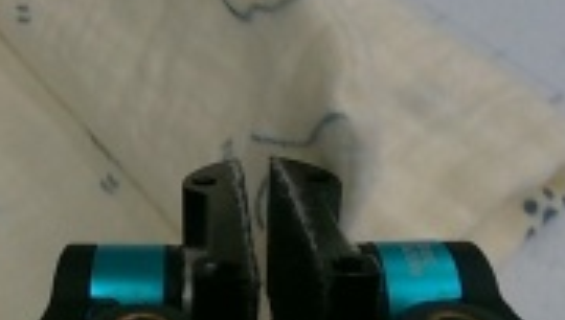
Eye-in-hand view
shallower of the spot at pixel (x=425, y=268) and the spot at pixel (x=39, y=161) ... the spot at pixel (x=425, y=268)
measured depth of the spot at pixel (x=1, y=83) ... 168 mm
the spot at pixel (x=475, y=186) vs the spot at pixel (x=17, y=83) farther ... the spot at pixel (x=17, y=83)
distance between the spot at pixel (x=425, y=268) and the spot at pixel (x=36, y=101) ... 117 mm
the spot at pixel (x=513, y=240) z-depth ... 150 mm
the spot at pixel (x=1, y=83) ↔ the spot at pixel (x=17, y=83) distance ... 4 mm
